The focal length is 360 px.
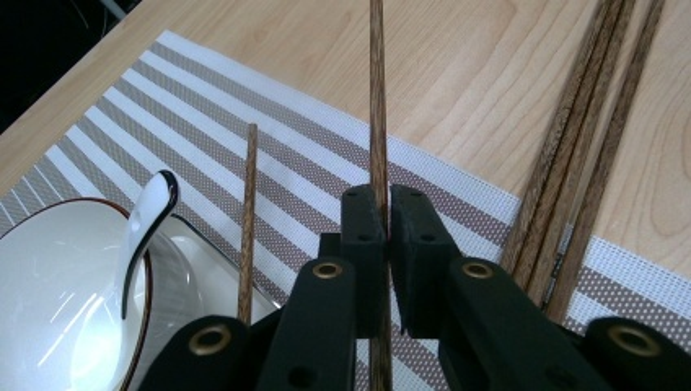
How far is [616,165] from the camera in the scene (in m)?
0.16

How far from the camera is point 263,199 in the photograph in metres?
0.21

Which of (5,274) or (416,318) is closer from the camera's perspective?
(416,318)

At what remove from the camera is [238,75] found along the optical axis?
0.872ft

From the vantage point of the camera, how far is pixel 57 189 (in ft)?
0.89

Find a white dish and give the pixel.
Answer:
(201, 277)

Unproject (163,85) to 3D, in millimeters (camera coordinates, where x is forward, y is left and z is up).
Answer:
(288, 149, 90)

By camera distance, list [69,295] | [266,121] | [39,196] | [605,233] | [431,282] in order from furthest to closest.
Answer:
[39,196]
[266,121]
[69,295]
[605,233]
[431,282]

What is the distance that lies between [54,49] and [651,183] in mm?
1793

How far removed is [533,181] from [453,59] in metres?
0.09

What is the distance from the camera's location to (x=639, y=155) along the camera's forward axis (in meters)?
0.16

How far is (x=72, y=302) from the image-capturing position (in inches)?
6.87

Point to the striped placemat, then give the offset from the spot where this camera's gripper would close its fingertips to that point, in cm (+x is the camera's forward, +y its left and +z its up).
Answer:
[269,155], offset (11.1, 5.8, 3.3)

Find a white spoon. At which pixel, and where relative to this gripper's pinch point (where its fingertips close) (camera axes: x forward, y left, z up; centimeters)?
(149, 222), offset (0.5, 7.6, -0.1)

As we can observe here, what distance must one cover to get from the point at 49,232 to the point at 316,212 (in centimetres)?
12.6

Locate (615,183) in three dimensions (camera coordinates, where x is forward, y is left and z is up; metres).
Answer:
(0.160, -0.123, 0.006)

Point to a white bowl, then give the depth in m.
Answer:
(57,294), 0.171 m

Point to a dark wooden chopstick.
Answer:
(375,98)

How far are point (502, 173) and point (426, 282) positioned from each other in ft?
0.40

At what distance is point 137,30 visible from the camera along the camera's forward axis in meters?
0.34

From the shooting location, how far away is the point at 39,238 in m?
0.16

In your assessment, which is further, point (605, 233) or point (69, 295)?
point (69, 295)
